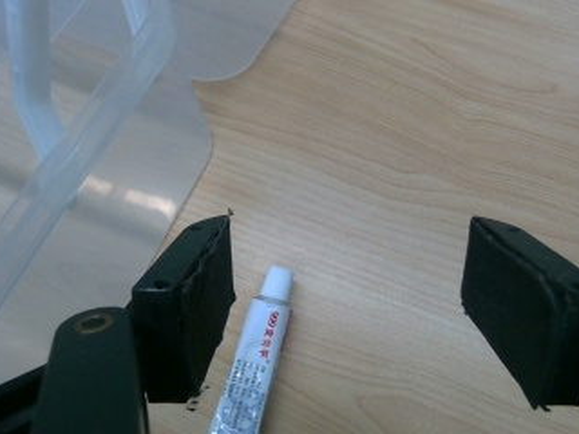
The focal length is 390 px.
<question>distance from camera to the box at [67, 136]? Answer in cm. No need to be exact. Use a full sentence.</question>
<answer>From where the picture was taken, the box at [67, 136] is about 13 cm away.</answer>
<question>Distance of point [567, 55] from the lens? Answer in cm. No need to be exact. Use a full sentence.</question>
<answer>Seen from the camera, point [567, 55] lies at a depth of 25 cm.</answer>
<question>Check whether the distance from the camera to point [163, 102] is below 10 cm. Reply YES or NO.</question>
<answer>NO.</answer>
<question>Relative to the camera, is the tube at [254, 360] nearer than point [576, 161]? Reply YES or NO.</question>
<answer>YES.</answer>
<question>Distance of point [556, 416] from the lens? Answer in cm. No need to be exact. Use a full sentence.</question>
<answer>Relative to the camera, point [556, 416] sits at a depth of 18 cm.</answer>
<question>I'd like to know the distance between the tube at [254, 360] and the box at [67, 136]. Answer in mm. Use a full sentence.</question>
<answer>The actual distance between the tube at [254, 360] and the box at [67, 136] is close to 119 mm.</answer>
